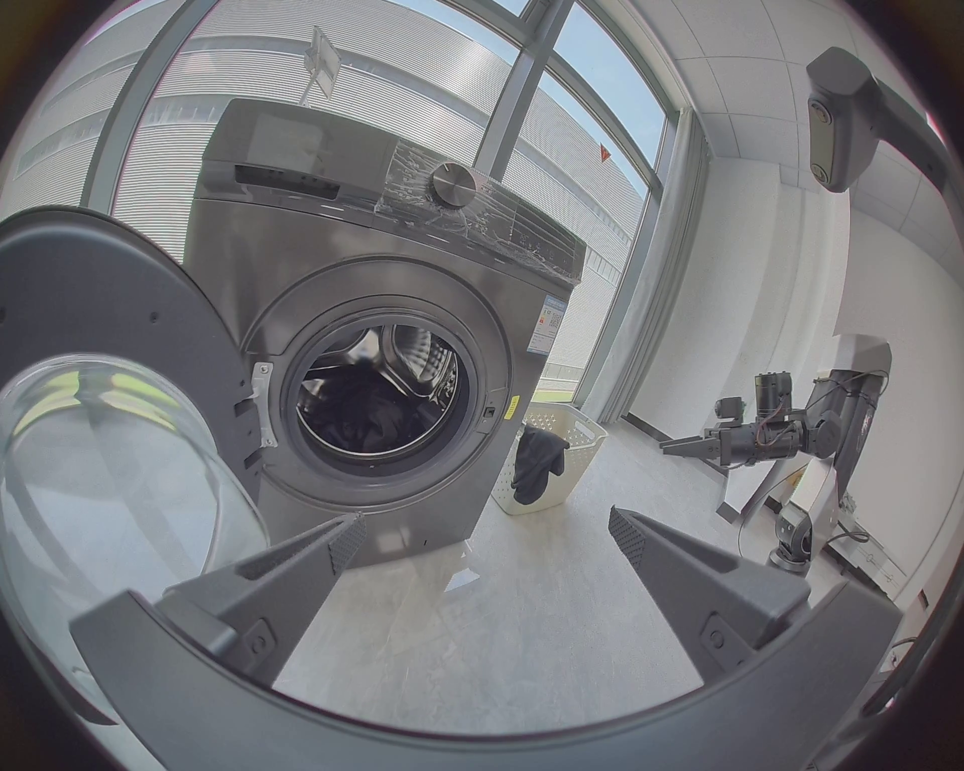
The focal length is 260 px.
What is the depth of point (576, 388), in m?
2.19
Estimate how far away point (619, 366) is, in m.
1.80
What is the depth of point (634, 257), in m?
1.73
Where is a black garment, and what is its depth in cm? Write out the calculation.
Pixel: (537, 462)
Endpoints: (514, 462), (563, 473)
Apparent size = sqrt((563 - 514)^2 + (473 - 462)^2) = 50 px
Physical size: about 14.8 cm
Distance from the camera = focal length * physical size / apparent size = 260 * 14.8 / 50 = 77.0 cm
